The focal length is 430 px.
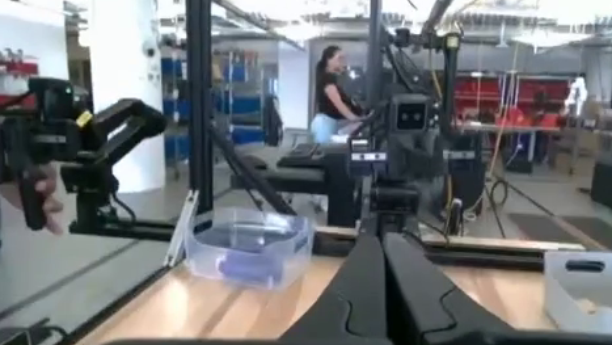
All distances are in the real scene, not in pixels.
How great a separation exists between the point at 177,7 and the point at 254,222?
416.5cm

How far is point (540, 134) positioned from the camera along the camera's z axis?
4.73 metres

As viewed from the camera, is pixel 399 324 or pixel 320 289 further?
pixel 320 289

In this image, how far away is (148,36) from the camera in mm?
4063

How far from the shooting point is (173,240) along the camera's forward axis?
0.74 meters

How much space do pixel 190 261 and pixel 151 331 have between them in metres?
0.18

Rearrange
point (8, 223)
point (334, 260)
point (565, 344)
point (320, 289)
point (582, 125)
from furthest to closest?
point (582, 125)
point (8, 223)
point (334, 260)
point (320, 289)
point (565, 344)

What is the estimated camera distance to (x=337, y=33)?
4590 mm

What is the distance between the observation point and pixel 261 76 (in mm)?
4624

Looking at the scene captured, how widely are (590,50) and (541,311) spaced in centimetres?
508.6

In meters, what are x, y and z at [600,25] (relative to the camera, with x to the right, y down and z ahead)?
(3.165, -1.578, 4.394)

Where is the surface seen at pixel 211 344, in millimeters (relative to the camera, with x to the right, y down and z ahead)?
(-8, 15, 36)

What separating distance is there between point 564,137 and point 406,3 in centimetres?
234.6

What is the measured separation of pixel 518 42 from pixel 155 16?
3742mm

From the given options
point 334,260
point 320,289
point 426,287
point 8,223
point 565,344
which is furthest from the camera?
point 8,223

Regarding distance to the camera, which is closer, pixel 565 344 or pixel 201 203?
pixel 565 344

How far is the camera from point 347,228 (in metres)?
0.89

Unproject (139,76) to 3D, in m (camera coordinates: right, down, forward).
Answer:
(-1.515, -0.872, 4.018)

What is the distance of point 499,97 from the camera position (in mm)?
4668

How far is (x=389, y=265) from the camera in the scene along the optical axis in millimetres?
86

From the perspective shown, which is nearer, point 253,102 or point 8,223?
point 8,223

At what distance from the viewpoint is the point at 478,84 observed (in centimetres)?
460.4

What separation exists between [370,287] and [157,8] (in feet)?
15.55
